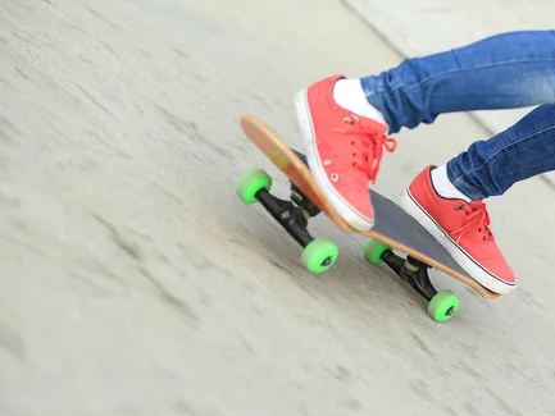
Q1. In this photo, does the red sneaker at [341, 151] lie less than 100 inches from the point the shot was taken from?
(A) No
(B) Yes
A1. B

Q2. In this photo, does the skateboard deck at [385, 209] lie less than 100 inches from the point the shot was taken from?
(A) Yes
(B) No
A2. A

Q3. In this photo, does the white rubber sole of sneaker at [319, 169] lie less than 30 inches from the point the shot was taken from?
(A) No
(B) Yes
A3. A

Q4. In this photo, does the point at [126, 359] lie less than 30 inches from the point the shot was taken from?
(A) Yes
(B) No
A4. B

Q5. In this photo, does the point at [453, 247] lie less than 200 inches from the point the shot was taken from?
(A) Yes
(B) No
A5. A

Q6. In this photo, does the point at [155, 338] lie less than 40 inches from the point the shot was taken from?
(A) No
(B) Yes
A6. A

